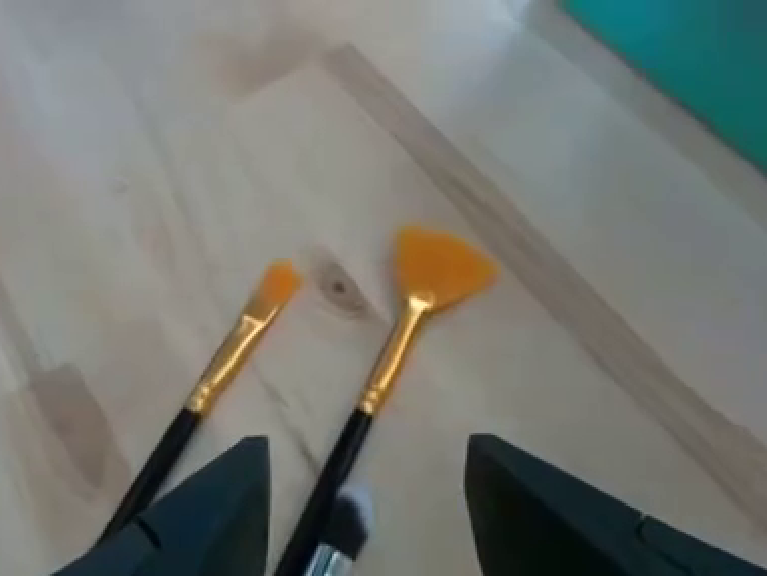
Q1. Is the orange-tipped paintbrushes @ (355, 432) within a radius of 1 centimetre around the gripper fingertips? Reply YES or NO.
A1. NO.

